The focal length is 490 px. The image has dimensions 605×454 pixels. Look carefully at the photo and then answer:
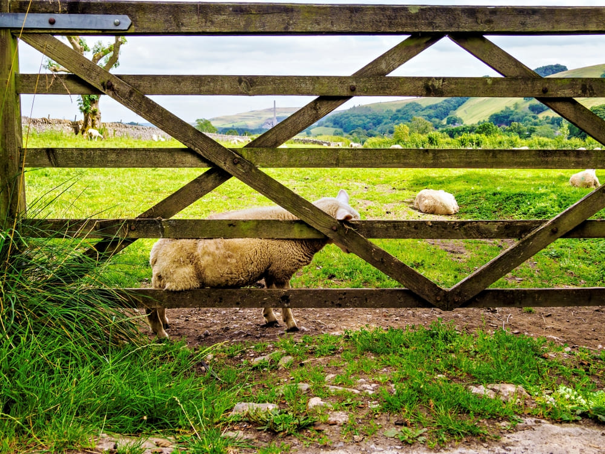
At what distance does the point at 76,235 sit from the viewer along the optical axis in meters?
4.08

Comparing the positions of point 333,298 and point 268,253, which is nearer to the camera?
point 333,298

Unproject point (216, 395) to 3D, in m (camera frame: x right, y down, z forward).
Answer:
(-0.61, 1.21, 3.49)

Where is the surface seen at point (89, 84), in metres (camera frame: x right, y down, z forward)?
(-1.76, -1.18, 4.02)

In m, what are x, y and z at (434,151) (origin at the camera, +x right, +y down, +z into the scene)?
(1.13, -0.65, 4.18)

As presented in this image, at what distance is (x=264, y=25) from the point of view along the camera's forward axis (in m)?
4.00

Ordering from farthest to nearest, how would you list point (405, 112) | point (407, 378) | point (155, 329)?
point (405, 112), point (155, 329), point (407, 378)

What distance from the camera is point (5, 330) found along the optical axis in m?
3.22

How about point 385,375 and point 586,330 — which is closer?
point 385,375

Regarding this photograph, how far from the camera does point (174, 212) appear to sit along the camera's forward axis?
4.19 metres

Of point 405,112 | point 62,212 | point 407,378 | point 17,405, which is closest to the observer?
point 17,405

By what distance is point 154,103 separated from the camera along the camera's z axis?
4.01 metres

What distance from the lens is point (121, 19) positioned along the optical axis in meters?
3.96

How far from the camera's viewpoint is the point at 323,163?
4168 mm

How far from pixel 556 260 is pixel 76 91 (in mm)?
7568

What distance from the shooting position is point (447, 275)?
728 centimetres

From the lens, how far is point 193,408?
3.19m

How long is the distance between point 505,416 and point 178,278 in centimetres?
304

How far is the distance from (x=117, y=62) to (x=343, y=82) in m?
35.1

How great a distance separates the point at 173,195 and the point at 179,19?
1442 mm

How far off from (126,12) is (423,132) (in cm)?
2729

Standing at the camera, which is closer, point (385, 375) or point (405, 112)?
point (385, 375)

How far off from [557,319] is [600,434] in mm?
2809
